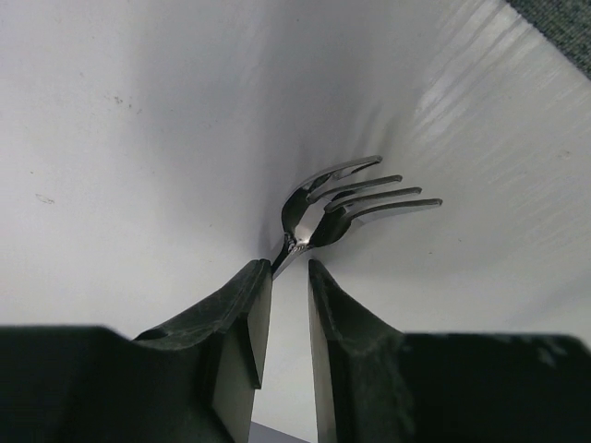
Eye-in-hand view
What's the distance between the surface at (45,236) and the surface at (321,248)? 13.6 cm
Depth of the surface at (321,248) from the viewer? 14.2 cm
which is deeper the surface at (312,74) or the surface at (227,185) the surface at (227,185)
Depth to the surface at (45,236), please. 17.3 cm
